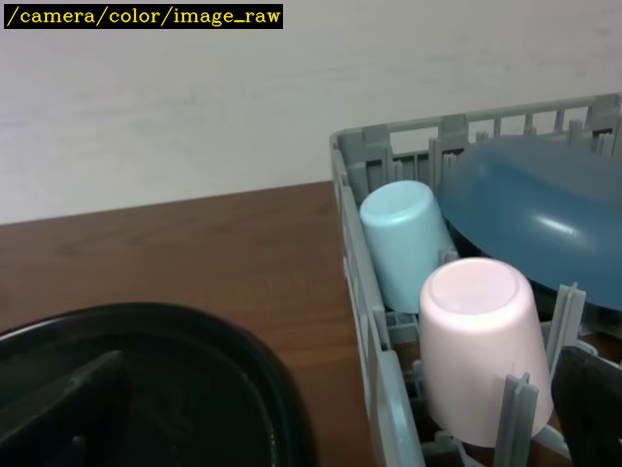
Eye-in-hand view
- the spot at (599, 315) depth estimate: 11.4 inches.
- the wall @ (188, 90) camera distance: 22.1 inches.
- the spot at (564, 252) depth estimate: 9.5 inches.
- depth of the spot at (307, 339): 13.9 inches.
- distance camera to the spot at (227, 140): 23.5 inches.
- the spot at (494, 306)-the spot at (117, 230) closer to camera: The spot at (494, 306).
